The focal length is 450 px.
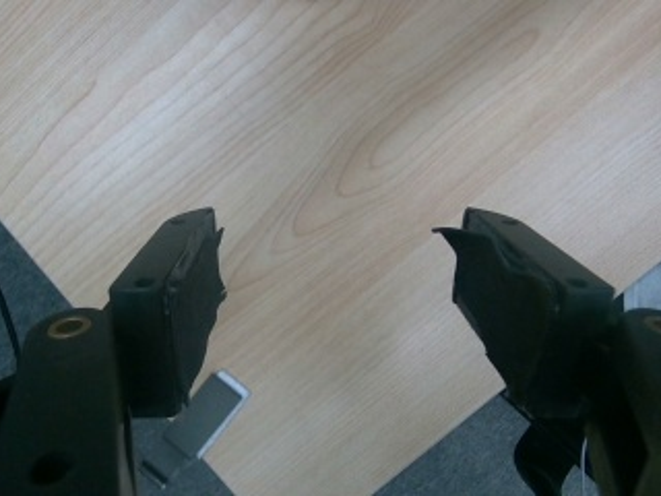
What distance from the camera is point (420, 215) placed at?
228 millimetres

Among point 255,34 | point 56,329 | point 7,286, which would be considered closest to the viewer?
point 56,329

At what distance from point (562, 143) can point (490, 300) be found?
0.168 metres

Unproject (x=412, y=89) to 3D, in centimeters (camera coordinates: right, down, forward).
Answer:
(4.0, -7.9, 22.6)

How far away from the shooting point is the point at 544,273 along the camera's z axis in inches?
3.16

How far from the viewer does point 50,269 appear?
8.98 inches

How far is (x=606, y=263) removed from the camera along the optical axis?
0.229 meters

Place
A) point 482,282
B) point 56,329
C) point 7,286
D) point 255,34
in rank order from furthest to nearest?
point 7,286
point 255,34
point 482,282
point 56,329

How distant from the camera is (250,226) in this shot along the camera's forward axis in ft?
0.747

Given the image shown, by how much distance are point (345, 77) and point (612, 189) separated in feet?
0.469

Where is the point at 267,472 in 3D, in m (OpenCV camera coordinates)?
(-0.033, 0.118, 0.233)

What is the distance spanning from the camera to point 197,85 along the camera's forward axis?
225 millimetres

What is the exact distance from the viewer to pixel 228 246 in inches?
8.97

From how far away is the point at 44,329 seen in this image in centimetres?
6.9

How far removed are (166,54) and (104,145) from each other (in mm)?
57

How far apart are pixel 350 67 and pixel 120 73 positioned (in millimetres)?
118

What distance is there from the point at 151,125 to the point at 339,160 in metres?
0.099

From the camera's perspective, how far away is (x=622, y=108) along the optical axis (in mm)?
227

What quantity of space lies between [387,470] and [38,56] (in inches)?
11.13

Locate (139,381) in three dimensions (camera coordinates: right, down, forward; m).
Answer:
(-0.034, 0.023, 0.077)

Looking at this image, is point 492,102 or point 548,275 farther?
point 492,102

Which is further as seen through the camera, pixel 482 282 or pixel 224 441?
pixel 224 441

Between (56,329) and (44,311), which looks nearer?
(56,329)
